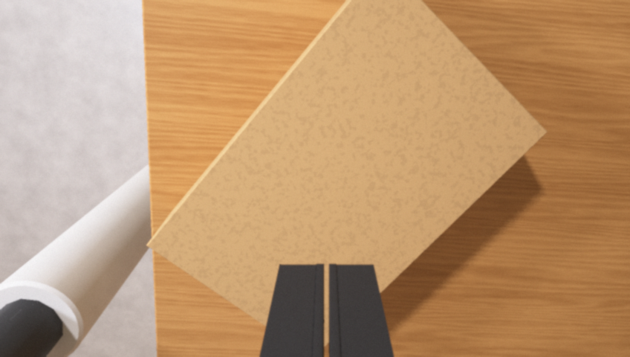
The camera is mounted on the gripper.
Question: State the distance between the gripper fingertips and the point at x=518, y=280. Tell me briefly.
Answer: roughly 377 mm

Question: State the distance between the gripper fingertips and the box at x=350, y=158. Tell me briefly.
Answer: roughly 201 mm

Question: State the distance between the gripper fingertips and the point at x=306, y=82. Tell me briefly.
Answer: roughly 199 mm

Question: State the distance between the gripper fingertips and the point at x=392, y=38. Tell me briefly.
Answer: roughly 213 mm

